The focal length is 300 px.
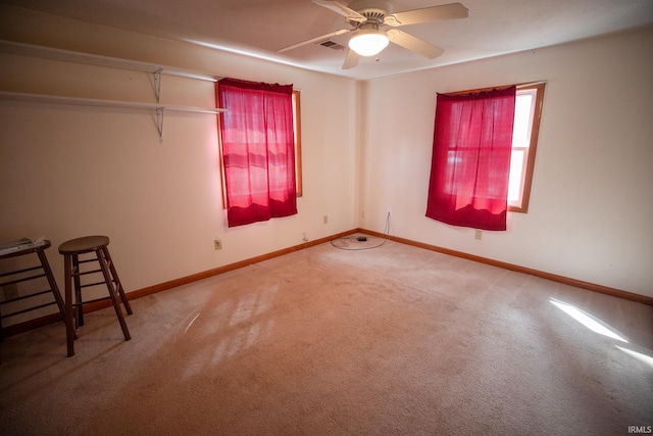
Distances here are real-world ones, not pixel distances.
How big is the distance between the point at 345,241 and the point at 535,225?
2.44 meters

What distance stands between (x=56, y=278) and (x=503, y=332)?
3656 millimetres

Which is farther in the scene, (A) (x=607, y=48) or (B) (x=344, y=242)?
(B) (x=344, y=242)

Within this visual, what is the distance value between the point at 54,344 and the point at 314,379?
1965 mm

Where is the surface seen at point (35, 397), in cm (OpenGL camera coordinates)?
(-170, -105, -174)

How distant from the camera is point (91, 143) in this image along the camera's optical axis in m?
2.50

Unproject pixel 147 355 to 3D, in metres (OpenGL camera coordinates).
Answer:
(-1.25, -0.97, -2.09)

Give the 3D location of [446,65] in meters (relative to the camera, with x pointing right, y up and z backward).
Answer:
(1.49, 1.88, -3.70)

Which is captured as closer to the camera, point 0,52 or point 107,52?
point 0,52

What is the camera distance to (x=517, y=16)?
223 cm

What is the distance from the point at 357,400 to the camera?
171 cm

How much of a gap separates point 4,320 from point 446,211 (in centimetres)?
446

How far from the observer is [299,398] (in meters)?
1.73

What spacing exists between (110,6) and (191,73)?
75 centimetres

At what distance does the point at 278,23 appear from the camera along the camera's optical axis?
2367 millimetres

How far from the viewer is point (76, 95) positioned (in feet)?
7.80

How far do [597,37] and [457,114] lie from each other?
1325mm

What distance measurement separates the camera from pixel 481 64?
3453 millimetres

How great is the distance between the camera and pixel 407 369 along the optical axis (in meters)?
1.96

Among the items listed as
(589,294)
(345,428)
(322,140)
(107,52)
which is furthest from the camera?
(322,140)

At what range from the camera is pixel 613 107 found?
273 centimetres

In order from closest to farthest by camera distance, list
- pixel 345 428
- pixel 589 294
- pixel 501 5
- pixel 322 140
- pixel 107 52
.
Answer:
pixel 345 428
pixel 501 5
pixel 107 52
pixel 589 294
pixel 322 140
